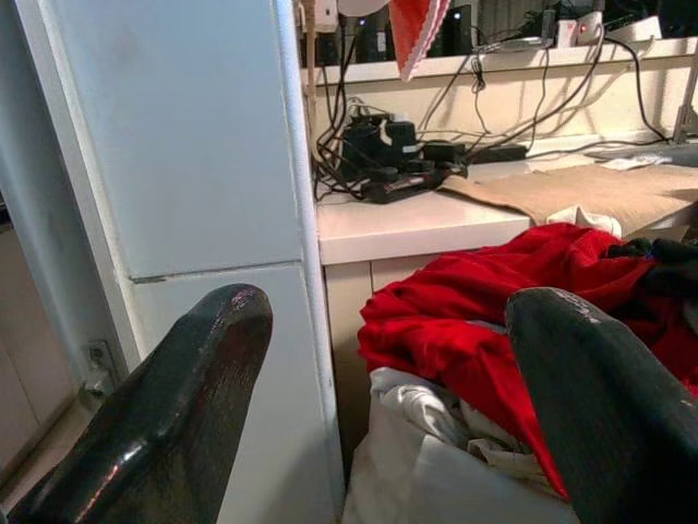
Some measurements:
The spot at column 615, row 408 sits 2.5 in from the camera.
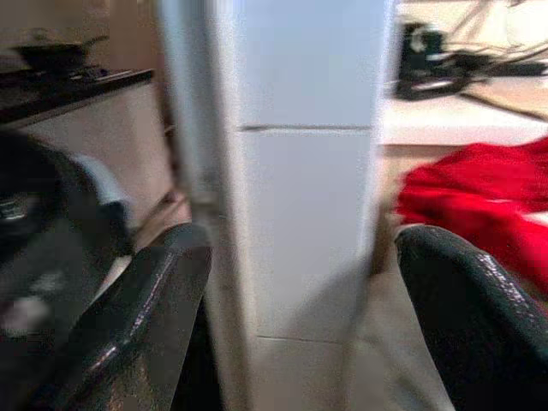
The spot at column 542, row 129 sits 19.8 in from the camera.
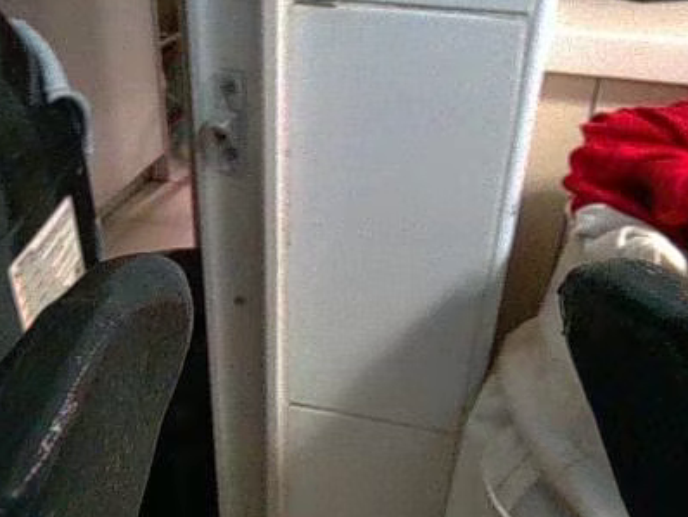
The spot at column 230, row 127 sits 14.6 in from the camera.
